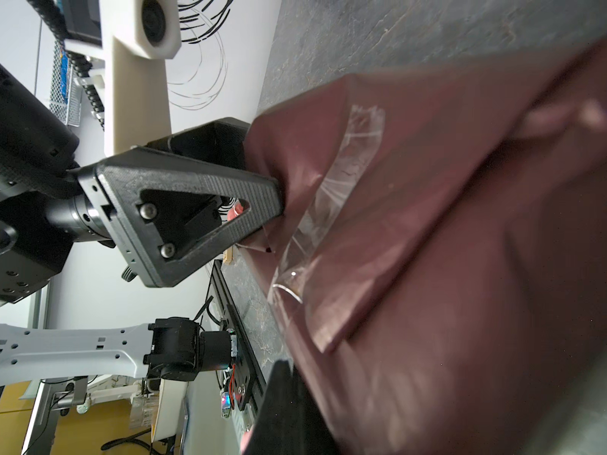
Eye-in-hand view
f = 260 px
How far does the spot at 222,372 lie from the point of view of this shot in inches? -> ~18.1in
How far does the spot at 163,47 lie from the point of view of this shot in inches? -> ~5.3in
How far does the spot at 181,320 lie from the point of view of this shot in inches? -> ~16.8in
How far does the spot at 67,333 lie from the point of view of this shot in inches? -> ~13.4in
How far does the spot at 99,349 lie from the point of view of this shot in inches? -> ~13.7in
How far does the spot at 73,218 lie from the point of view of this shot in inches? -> ~6.8in
